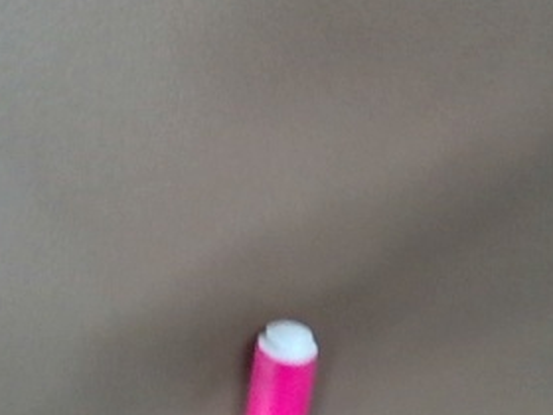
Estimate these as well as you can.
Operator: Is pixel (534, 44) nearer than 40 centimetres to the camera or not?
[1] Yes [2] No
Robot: 1
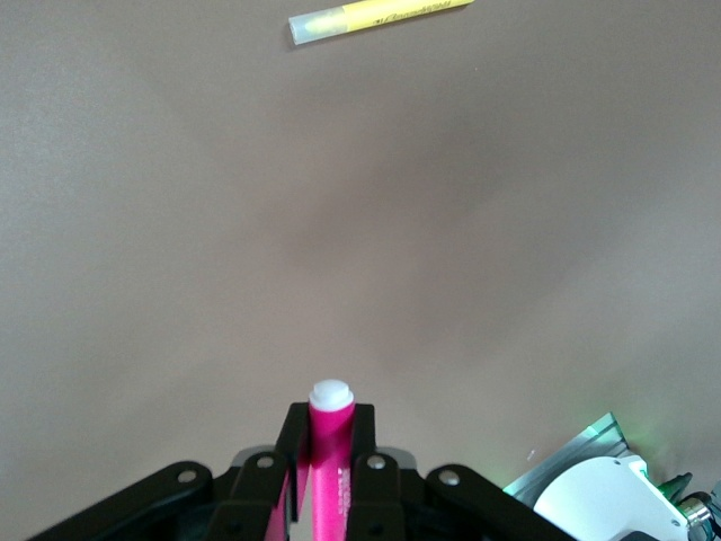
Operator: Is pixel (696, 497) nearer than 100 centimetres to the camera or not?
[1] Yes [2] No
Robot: 1
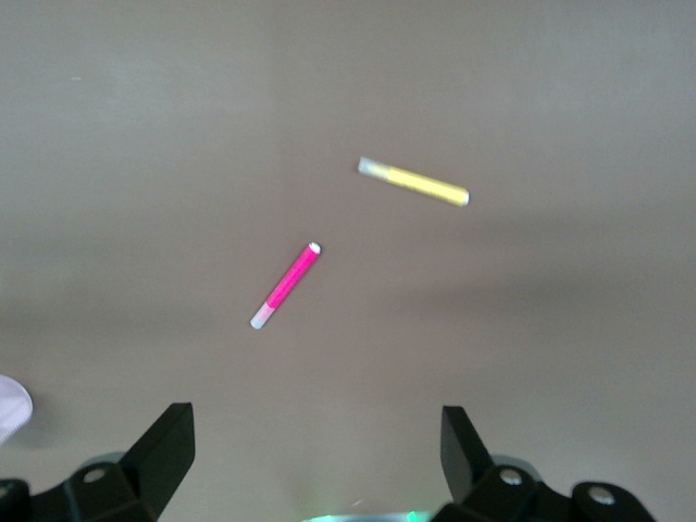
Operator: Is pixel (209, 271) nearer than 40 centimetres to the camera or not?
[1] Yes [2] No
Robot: 2
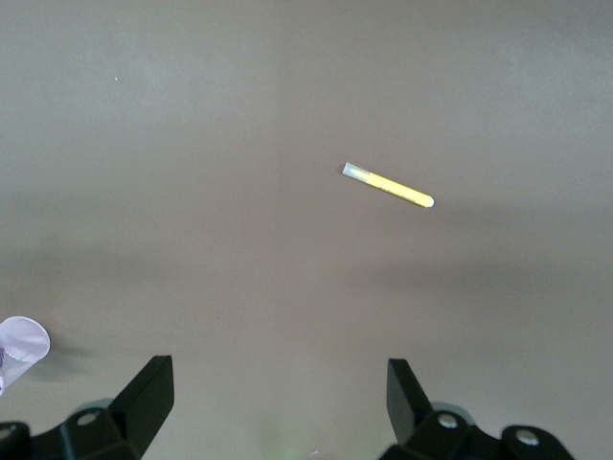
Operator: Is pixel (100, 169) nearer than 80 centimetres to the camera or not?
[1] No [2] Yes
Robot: 2
